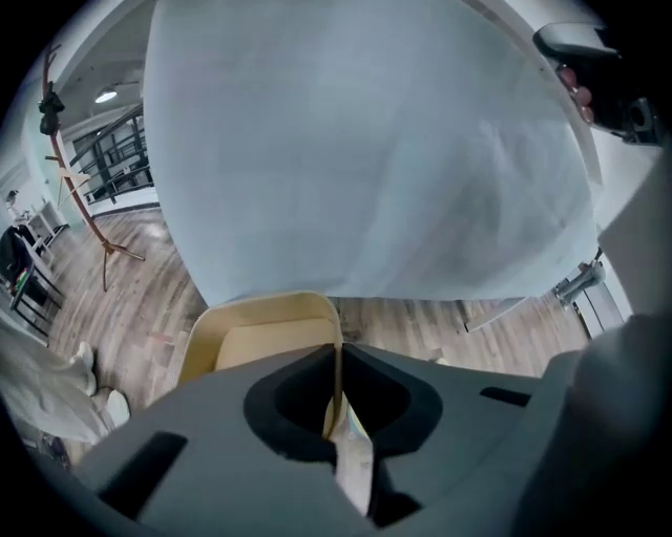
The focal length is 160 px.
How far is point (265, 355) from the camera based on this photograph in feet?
0.451

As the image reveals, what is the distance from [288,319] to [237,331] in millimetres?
65

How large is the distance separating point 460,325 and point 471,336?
0.102 metres

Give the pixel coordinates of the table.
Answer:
[366,156]

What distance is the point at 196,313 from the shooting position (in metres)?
0.562

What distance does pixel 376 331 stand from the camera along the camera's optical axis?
0.688 meters

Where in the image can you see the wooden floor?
(148,304)

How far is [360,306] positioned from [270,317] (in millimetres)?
629

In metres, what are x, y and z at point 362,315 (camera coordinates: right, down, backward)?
(0.124, 0.229, -0.724)

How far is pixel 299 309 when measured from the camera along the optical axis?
0.478 feet

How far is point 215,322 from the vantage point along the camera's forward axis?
0.485 ft

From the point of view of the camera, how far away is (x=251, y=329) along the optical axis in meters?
0.151

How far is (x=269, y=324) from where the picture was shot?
0.497 feet

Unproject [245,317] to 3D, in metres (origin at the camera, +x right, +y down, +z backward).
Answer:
(-0.097, 0.054, -0.151)

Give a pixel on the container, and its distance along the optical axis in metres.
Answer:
(257, 333), 0.149 metres

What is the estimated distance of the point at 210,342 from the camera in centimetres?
14.2

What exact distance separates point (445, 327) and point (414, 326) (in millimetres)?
210
